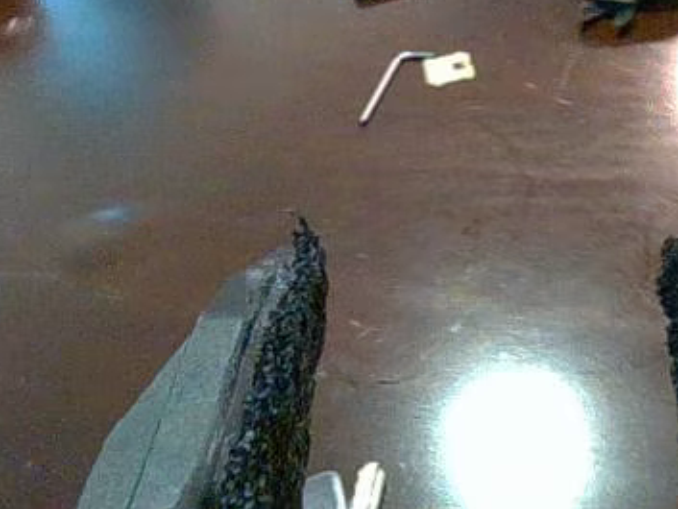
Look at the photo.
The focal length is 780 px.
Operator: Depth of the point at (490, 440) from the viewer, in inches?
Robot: Around 8.0 inches
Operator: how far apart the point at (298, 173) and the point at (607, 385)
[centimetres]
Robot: Around 13.5 centimetres
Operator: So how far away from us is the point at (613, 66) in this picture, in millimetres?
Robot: Around 289 millimetres
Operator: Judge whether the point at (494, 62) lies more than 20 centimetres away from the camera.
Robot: Yes
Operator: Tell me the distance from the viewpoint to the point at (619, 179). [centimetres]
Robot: Around 24.9 centimetres
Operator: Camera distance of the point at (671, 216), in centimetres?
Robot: Around 23.3 centimetres
